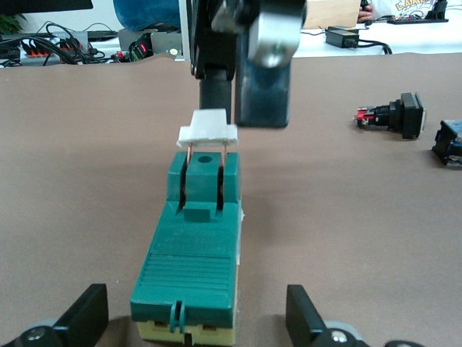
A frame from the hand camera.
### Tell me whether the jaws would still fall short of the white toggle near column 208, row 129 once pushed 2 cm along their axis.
Yes

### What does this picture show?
A robot gripper's view of a green knife-type electrical switch with a white handle, standing on a brown work surface with another dark robotic tool above it.

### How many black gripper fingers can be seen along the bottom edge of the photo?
Two

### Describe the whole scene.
A brown-covered table fills most of the view, with a green and cream device in the middle and a dark mechanical arm reaching down behind its white top piece. Two small black components lie on the right side of the table. In the background are cables, electronics and part of a person's hand near a white desk.

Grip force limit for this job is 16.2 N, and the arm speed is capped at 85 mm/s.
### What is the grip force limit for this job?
16.2 N

